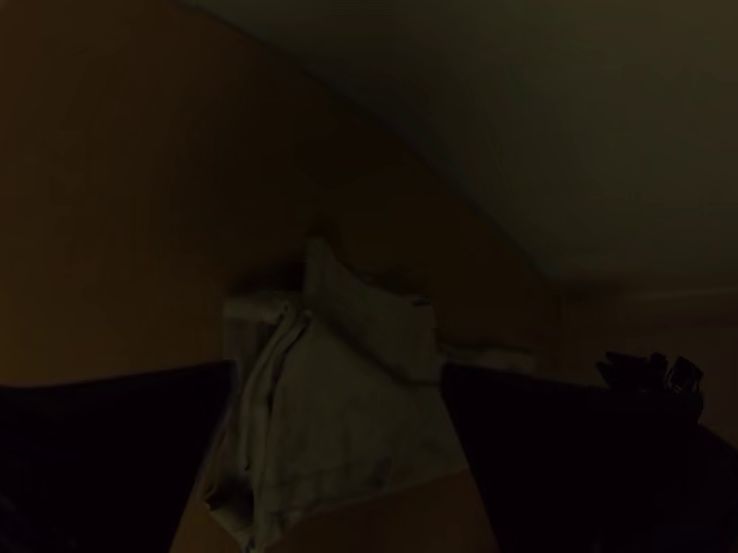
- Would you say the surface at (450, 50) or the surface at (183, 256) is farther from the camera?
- The surface at (450, 50) is deeper.
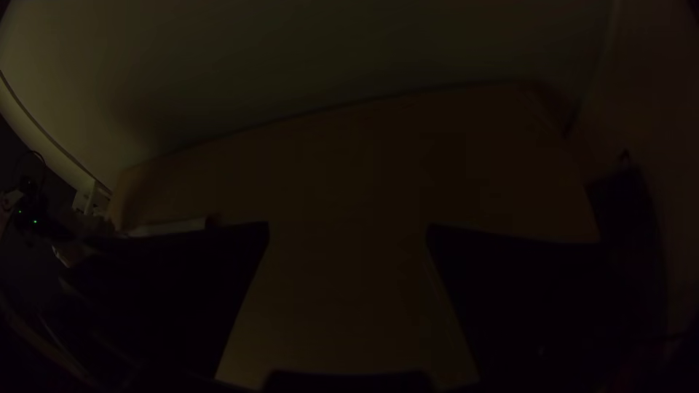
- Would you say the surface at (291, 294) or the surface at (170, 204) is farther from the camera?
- The surface at (170, 204) is deeper.
